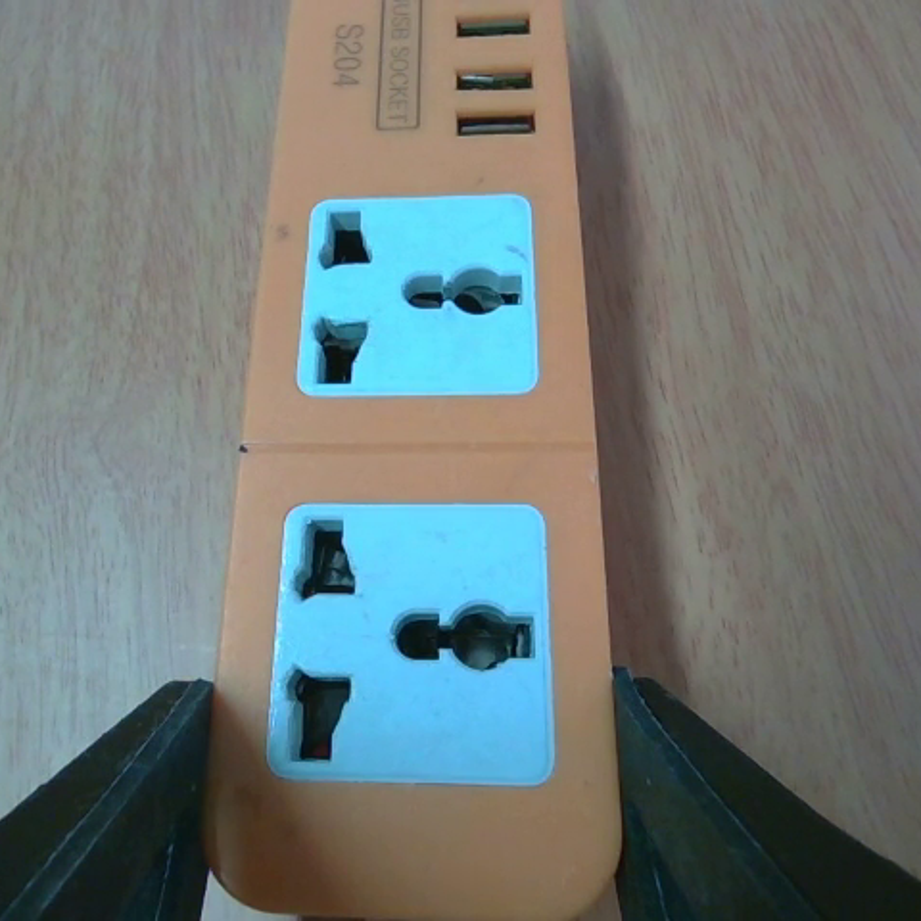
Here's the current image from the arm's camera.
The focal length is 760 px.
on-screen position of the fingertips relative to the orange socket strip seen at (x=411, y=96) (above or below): Below.
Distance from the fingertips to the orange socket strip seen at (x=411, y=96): 0.095 meters.
